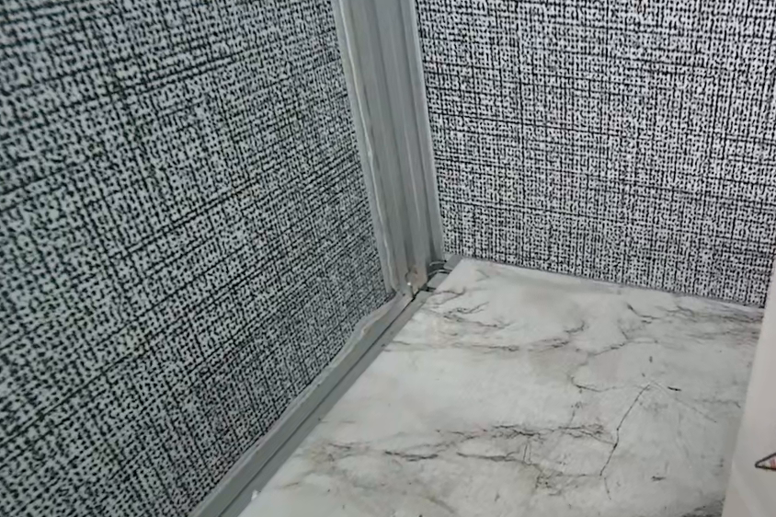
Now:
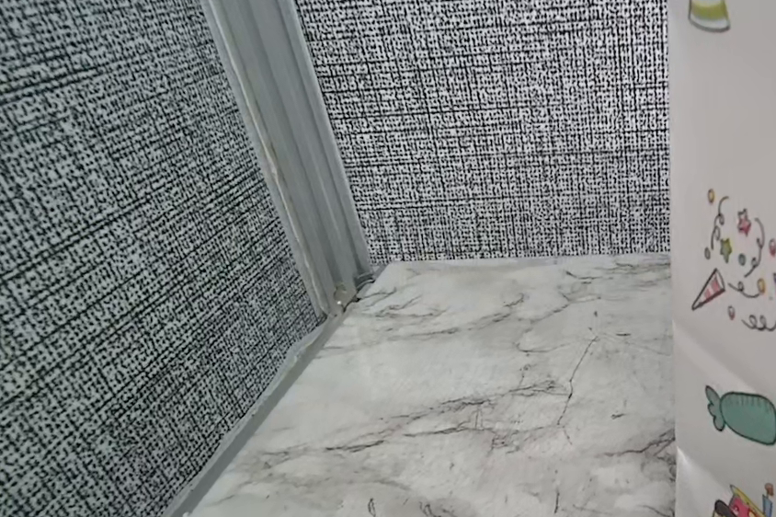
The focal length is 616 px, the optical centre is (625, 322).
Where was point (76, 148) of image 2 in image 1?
[204, 131]
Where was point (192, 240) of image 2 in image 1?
[289, 218]
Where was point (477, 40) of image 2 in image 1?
[581, 65]
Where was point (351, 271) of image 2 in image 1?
[425, 256]
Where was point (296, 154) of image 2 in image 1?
[392, 141]
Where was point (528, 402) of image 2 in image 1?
[575, 444]
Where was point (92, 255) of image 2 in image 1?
[204, 231]
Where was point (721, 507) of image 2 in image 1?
out of view
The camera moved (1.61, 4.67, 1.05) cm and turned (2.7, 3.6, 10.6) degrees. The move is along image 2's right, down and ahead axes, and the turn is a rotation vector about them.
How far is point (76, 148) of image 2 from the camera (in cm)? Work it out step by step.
Match in image 1: (204, 131)
Lens distortion: small, but non-square pixels can throw off triangulation
Depth by eye ≈ 31.1 cm
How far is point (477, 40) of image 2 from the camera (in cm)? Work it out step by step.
Match in image 1: (581, 65)
Lens distortion: small, but non-square pixels can throw off triangulation
Depth by eye ≈ 43.7 cm
